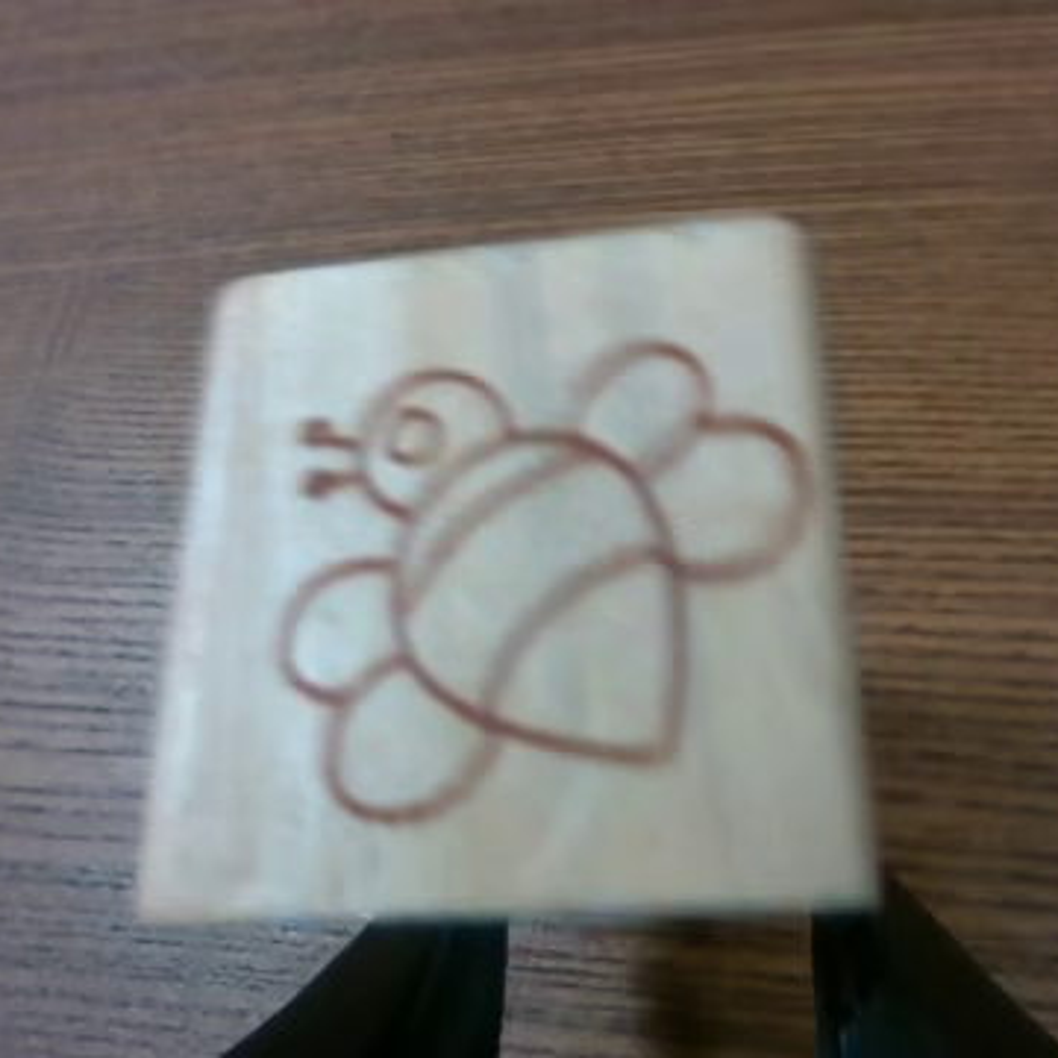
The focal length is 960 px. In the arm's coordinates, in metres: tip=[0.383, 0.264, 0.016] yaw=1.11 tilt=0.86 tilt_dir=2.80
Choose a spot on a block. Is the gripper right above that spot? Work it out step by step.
Block: pixel (433, 556)
Going straight down, the gripper lands at: (689, 893)
Error right in the image ≈ -0.004 m
Error up in the image ≈ 0.010 m
Image right, in the arm's axes = (cos(yaw), sin(yaw)) = (cos(1.11), sin(1.11)) = (0.445, 0.896)
Image up, in the arm's axes = (-sin(yaw), cos(yaw)) = (-0.896, 0.445)
Move = error right × image right + error up × image up = -0.004 × (0.445, 0.896) + 0.010 × (-0.896, 0.445) = (-0.011, 0.001) m
Target = tip + move = (0.383, 0.264) + (-0.011, 0.001) = (0.372, 0.265) m
Length of the move = √((-0.011)² + 0.001²) = 0.011 m
Lined up (within 0.02 m)? 0.011 < 0.02, so yes
